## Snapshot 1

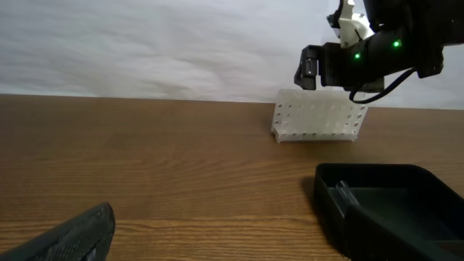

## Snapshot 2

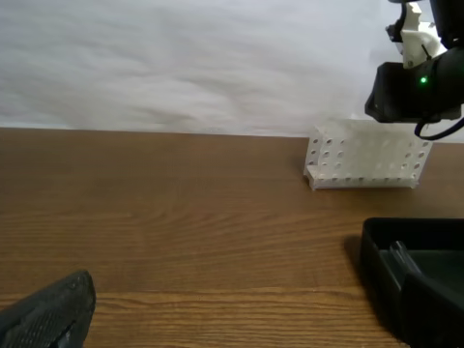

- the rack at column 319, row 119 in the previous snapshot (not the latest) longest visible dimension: 18.5 cm.
